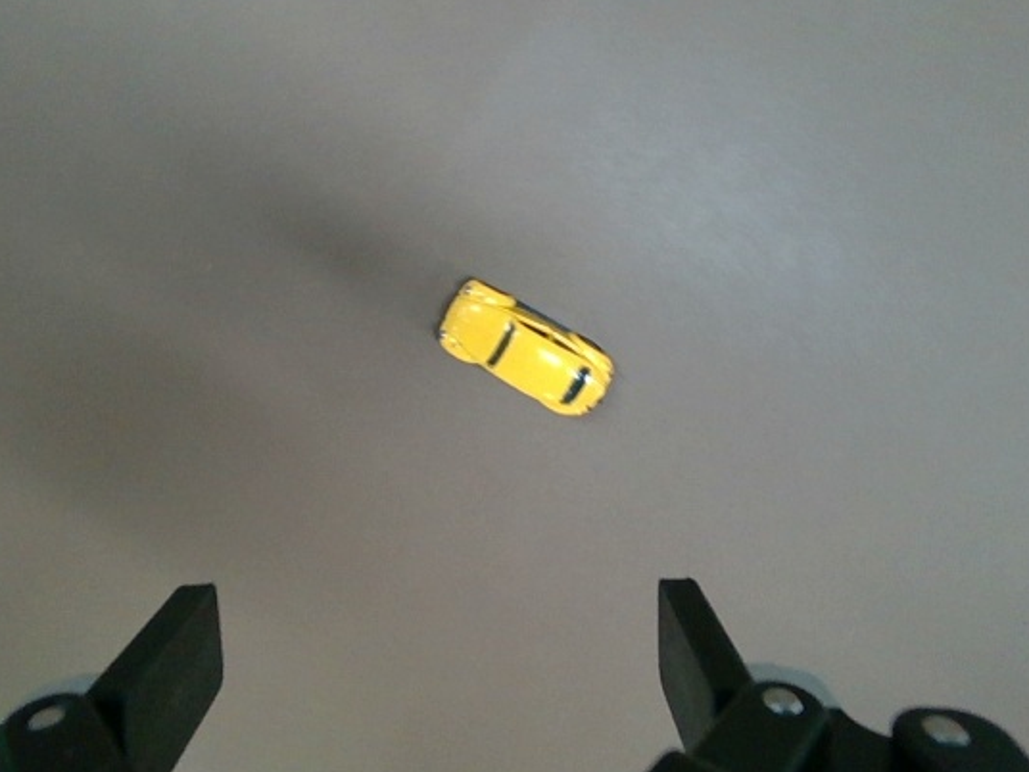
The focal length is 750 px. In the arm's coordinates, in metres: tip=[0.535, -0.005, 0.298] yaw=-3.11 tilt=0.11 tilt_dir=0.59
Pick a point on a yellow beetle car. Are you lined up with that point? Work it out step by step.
Yellow beetle car: at (492, 331)
Going straight down, the gripper lands at: (508, 346)
Offset right in the picture ≈ -0.010 m
Offset up in the picture ≈ 0.008 m
Picture right, in the arm's axes = (cos(yaw), sin(yaw)) = (cos(-3.11), sin(-3.11)) = (-1.000, -0.032)
Picture up, in the arm's axes = (-sin(yaw), cos(yaw)) = (0.032, -1.000)
Move = offset right × picture right + offset up × picture up = -0.010 × (-1.000, -0.032) + 0.008 × (0.032, -1.000) = (0.010, -0.008) m
Goal = tip + move = (0.535, -0.005) + (0.010, -0.008) = (0.545, -0.013) m
Length of the move = √(0.010² + (-0.008)²) = 0.013 m
Lined up (within 0.02 m)? 0.013 < 0.02, so yes
